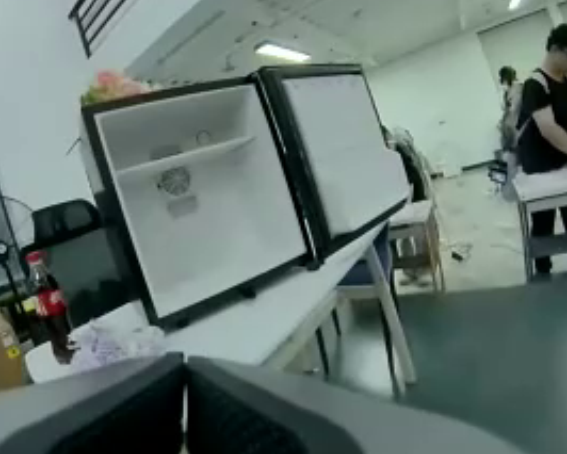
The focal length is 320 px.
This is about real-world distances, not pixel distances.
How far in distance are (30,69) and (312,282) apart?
373.3 cm

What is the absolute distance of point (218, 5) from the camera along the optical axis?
226.0cm

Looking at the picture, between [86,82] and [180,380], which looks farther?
[86,82]

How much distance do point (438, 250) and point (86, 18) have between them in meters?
4.283

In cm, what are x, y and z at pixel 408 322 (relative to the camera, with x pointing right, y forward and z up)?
(70.6, 181.6, -53.0)

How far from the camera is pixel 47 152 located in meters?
2.675

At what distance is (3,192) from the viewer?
7.552 feet

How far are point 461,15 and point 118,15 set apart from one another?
16.238 feet

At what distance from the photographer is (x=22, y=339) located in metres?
2.020

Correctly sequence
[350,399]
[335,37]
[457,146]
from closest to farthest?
[350,399]
[335,37]
[457,146]

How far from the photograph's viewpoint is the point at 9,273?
5.744ft

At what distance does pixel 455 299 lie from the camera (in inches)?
75.21

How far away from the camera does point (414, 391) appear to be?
128.8 centimetres

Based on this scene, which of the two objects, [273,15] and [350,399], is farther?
[273,15]

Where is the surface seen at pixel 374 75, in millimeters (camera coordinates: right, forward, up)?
(1666, 5410, 2575)

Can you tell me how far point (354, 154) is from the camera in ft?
2.746

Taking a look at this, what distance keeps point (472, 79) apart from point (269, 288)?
555.3 centimetres

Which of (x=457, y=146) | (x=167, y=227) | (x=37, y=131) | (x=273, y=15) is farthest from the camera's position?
(x=457, y=146)

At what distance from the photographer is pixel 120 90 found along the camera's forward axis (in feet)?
1.837

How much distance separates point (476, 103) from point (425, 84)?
858 mm

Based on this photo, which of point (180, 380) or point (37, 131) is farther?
point (37, 131)

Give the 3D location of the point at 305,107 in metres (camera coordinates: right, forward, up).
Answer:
(0.060, 0.750, 0.280)

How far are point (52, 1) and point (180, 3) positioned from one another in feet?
7.370
